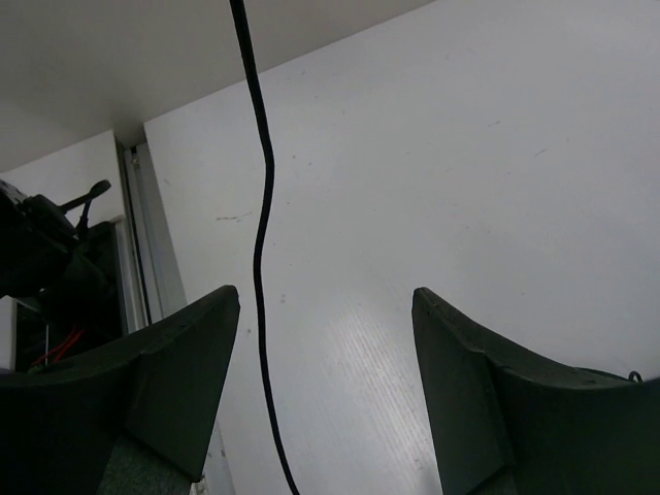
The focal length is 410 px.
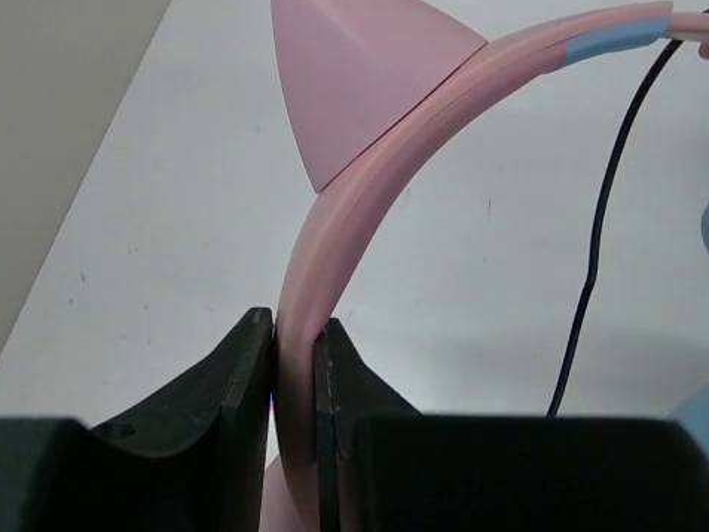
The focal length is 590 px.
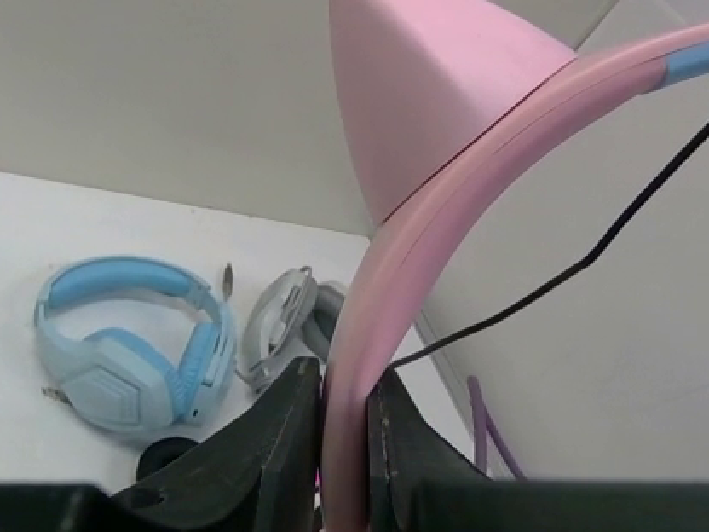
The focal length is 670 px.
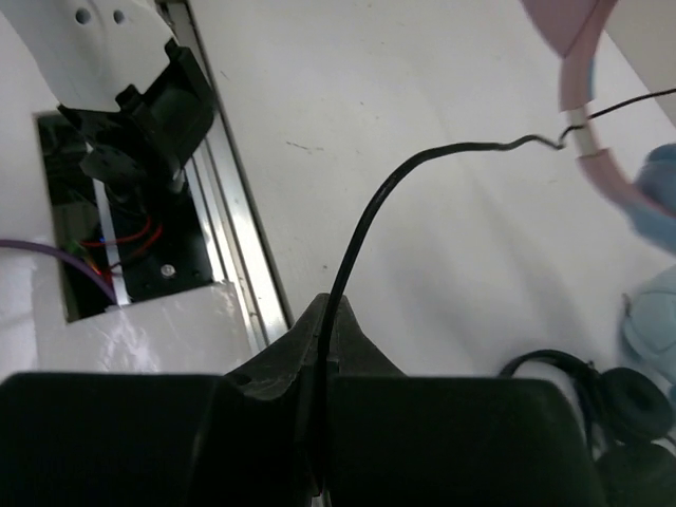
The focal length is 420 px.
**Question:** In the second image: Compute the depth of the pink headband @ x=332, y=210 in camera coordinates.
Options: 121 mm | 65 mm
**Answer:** 121 mm

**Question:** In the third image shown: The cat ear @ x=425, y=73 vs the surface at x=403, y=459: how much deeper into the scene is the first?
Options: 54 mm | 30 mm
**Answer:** 30 mm

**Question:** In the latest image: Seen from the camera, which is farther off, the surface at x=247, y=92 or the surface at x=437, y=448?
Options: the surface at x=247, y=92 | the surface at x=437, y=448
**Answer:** the surface at x=247, y=92

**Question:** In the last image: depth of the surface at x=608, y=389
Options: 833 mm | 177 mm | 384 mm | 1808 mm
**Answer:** 384 mm

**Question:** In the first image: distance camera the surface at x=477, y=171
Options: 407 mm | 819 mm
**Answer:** 407 mm

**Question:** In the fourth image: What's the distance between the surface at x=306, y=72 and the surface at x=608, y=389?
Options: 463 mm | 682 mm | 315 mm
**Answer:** 463 mm

